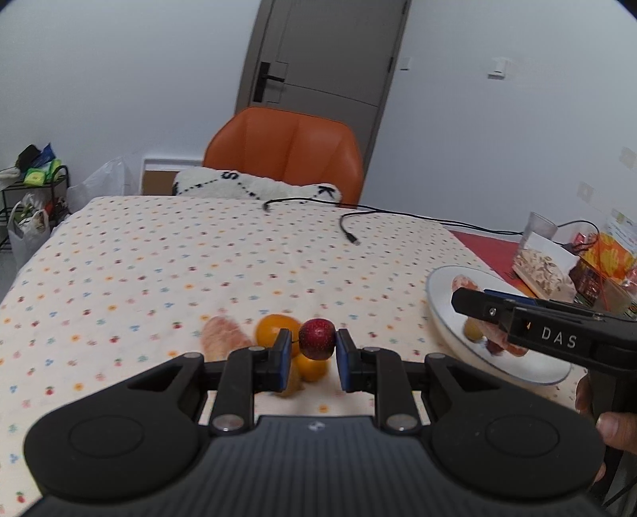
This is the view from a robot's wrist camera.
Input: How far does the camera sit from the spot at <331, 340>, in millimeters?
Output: Around 145 mm.
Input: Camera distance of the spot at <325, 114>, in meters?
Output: Maybe 1.563 m.
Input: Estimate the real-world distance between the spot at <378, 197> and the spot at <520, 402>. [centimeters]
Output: I get 174.7 cm.
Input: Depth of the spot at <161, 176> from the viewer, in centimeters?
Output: Its depth is about 137.9 cm.
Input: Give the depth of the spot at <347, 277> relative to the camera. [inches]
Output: I'd estimate 13.7 in.
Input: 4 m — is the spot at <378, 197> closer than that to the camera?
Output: yes
